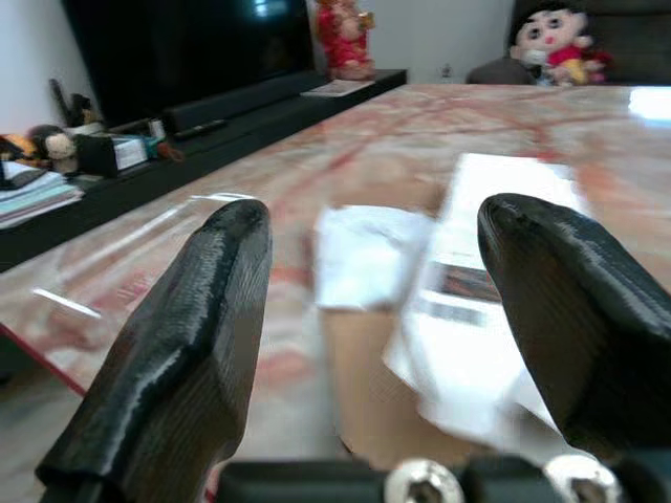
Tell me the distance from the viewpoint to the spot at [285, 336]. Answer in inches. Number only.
10.3
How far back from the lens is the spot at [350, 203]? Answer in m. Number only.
0.418
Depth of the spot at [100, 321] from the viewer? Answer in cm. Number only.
29.7
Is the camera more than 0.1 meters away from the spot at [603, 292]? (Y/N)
N
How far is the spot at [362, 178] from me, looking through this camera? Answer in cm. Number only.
47.4
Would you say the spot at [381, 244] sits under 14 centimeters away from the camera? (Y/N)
N
